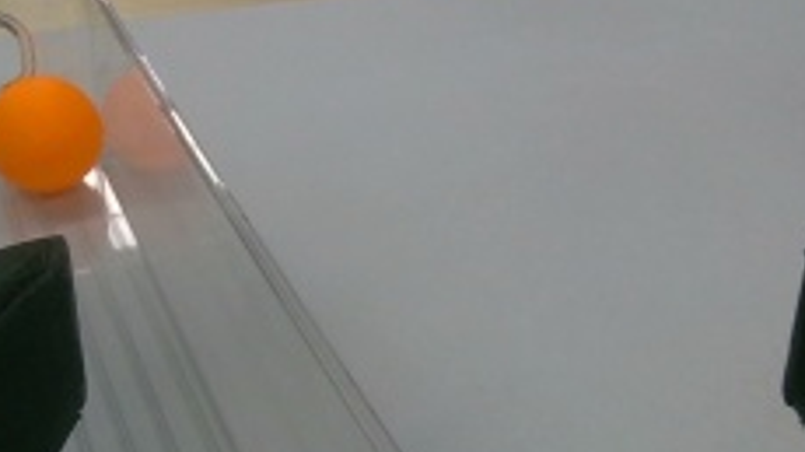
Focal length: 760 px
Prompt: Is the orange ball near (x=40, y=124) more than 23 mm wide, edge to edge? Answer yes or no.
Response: Yes

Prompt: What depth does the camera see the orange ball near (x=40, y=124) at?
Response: 251 mm

